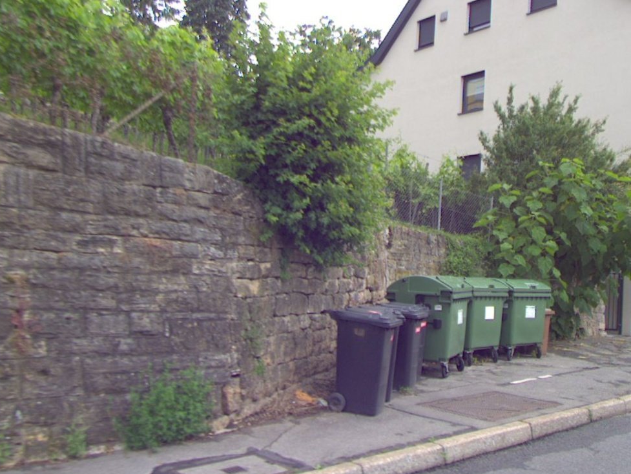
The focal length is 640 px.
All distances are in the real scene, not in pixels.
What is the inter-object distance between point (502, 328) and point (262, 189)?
6461mm

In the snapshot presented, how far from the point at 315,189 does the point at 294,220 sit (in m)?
0.41

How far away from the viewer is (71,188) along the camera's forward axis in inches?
209

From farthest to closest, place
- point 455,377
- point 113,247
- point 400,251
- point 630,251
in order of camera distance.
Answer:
point 630,251
point 400,251
point 455,377
point 113,247

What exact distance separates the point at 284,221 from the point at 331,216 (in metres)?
0.53

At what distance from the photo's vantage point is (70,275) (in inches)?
202

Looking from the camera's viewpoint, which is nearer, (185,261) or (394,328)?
(185,261)

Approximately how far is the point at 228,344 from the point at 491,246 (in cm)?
844

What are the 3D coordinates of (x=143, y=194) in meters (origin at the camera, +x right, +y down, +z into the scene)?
(-1.52, -0.35, 5.71)

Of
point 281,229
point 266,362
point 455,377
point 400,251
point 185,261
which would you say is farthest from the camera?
point 400,251

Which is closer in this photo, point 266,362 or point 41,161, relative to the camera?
point 41,161

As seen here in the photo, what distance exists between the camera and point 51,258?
5.09m

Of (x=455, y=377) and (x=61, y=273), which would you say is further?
(x=455, y=377)

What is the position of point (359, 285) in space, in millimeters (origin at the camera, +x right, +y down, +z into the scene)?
(637, 678, 9219)

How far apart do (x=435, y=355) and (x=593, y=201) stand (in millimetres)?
6472

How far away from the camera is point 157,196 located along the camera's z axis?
5.85m

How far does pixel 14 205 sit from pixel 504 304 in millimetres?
8551

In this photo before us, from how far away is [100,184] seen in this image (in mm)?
5463

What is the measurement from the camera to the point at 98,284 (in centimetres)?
528

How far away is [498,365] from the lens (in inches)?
415

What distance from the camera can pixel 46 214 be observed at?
5121 millimetres

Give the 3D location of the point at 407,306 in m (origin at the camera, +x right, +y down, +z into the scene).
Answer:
(1.17, 0.85, 8.12)

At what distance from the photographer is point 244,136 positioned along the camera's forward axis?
646cm
